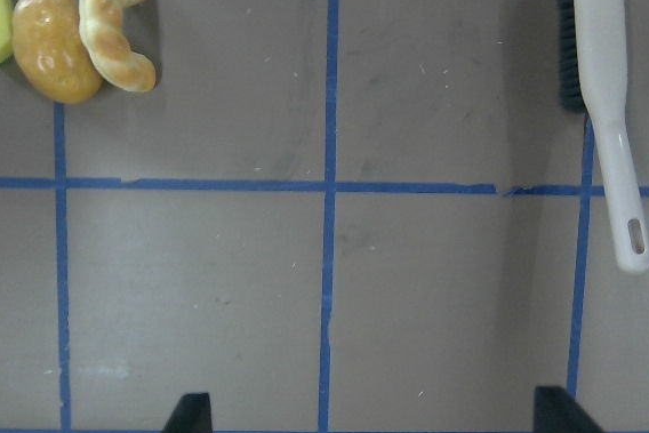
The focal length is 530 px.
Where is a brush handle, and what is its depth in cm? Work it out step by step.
Location: (627, 221)
Edge pixels: (610, 120), (636, 272)
Apparent span = √((636 - 610)² + (272 - 120)²) = 154 px
Actual span ≈ 12.2 cm
Depth = focal length · actual span / apparent span = 530 · 12.2 / 154 = 42.0 cm
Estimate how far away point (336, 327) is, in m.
0.499
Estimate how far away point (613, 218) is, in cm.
41.7
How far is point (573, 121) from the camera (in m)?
0.483
